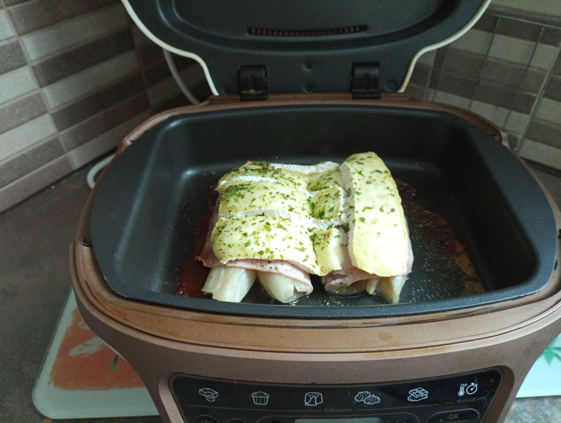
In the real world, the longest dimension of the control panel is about 7.1 inches.
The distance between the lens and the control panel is 13.3 inches.
